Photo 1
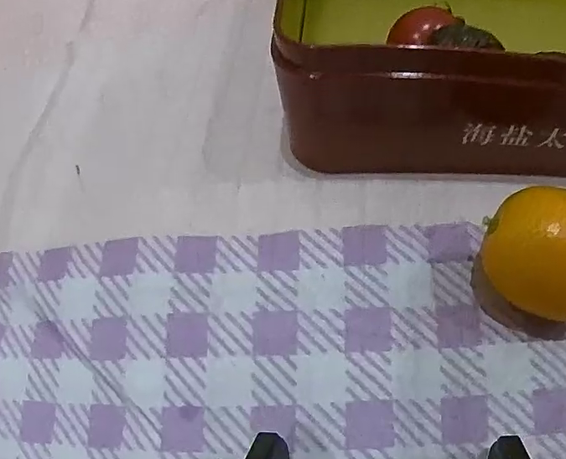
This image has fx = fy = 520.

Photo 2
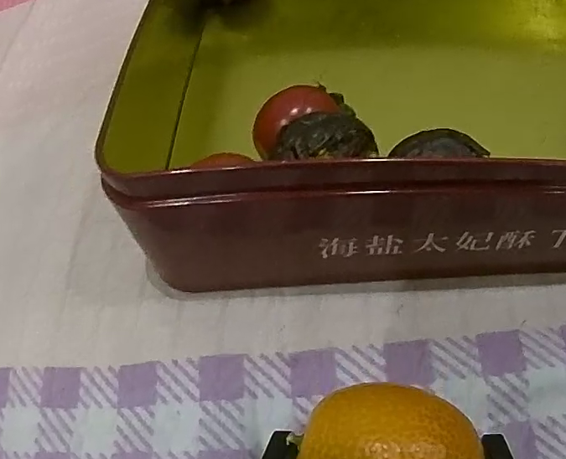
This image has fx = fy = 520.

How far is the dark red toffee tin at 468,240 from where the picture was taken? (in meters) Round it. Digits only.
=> 0.13
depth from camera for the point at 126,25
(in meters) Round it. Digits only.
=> 0.24
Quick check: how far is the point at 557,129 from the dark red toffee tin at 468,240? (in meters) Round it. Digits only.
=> 0.08
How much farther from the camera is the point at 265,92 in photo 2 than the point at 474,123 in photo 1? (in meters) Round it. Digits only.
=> 0.06
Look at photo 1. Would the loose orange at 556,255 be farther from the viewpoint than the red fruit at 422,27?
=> no
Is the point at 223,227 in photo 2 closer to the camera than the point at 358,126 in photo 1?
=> yes
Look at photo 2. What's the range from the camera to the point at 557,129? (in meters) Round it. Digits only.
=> 0.17
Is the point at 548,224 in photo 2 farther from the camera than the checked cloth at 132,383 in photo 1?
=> no
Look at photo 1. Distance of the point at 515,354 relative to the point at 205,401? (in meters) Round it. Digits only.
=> 0.09
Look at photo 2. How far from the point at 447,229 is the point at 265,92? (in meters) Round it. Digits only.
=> 0.10
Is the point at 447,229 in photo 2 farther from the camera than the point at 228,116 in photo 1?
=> no
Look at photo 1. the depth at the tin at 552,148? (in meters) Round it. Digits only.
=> 0.14
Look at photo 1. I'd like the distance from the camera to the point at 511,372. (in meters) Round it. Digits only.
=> 0.13
